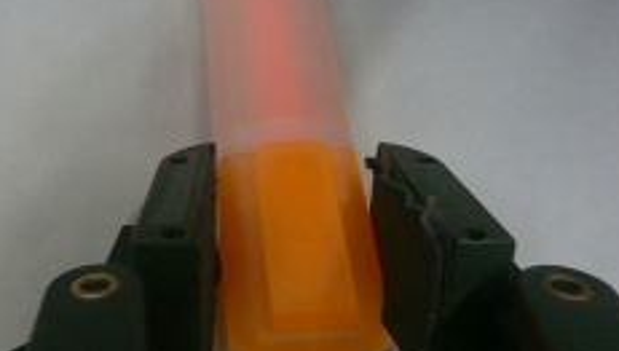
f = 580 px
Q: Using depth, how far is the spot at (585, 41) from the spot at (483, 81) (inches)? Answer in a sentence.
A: Taking depth into account, the spot at (585, 41) and the spot at (483, 81) are 1.2 inches apart.
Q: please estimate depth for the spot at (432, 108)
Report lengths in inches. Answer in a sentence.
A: The estimated depth of the spot at (432, 108) from the camera is 5.2 inches.
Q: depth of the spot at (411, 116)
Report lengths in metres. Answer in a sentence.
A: The depth of the spot at (411, 116) is 0.129 metres.
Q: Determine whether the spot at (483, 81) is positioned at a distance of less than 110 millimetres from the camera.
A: Nope.
